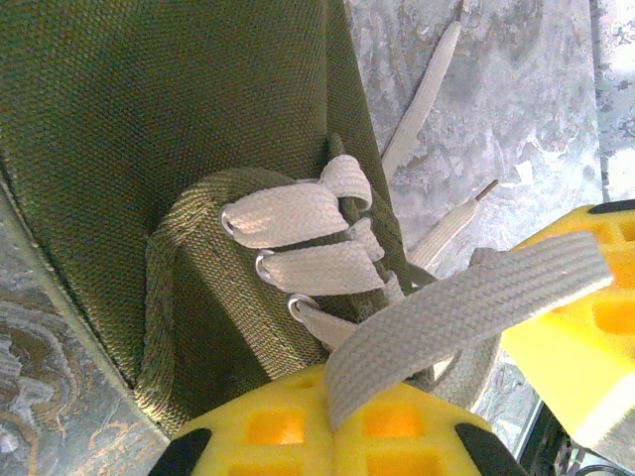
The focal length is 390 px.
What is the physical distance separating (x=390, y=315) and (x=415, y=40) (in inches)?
7.07

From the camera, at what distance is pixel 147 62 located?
0.08 metres

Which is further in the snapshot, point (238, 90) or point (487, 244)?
point (487, 244)

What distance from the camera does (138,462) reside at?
0.11 meters

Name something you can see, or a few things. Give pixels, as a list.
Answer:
- flat white lace (466, 307)

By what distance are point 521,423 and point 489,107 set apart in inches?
10.41

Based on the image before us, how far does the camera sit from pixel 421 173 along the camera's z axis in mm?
206

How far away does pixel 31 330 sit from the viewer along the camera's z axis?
0.310ft

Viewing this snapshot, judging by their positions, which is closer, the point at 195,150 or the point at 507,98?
the point at 195,150

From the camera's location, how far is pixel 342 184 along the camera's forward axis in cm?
8.4

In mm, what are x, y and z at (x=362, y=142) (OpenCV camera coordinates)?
(12, -29, 116)

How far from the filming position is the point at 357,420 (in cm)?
6.5

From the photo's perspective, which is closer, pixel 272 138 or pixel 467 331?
pixel 467 331

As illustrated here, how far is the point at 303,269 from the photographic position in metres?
0.08

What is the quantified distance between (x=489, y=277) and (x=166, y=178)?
0.07m

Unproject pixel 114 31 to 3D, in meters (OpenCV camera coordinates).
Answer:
(-0.041, -0.041, 0.075)

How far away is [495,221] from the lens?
10.76 inches

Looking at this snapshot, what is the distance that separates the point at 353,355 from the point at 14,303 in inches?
3.32
